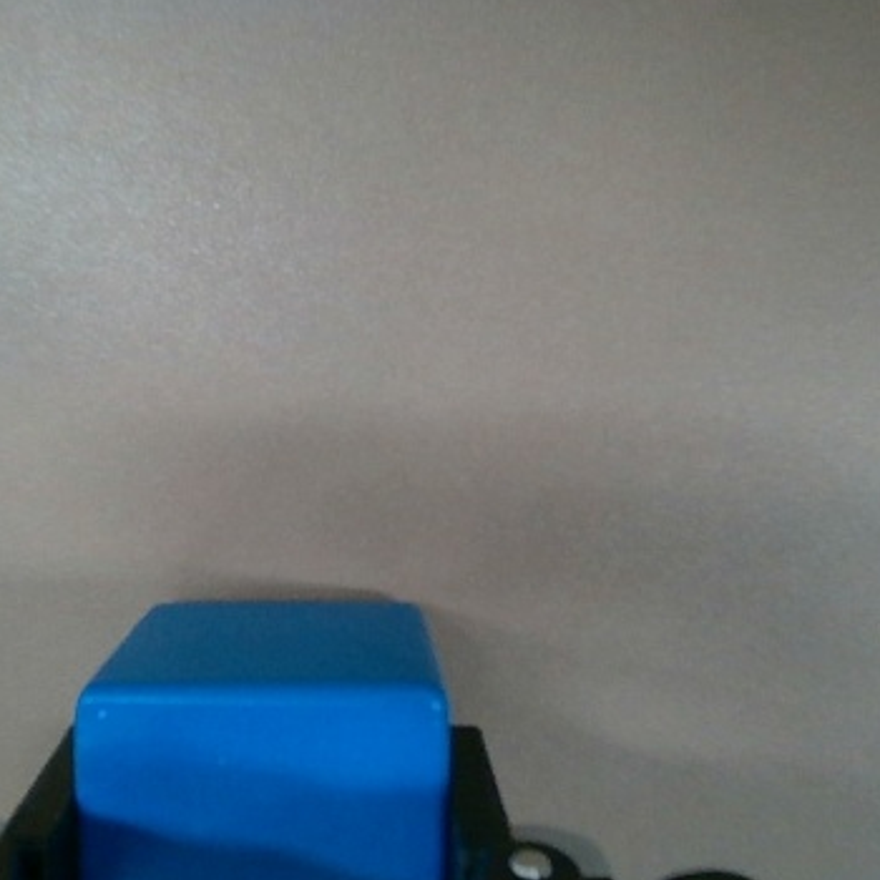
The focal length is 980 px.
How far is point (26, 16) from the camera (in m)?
0.171
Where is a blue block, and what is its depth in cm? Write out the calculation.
Location: (265, 742)
Edges: (81, 813), (446, 813)
Apparent span = 446 - 81 = 365 px
Physical span: about 4.8 cm
Depth = focal length * physical span / apparent span = 980 * 4.8 / 365 = 12.9 cm
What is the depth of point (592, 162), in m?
0.172
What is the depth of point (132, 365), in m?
0.176
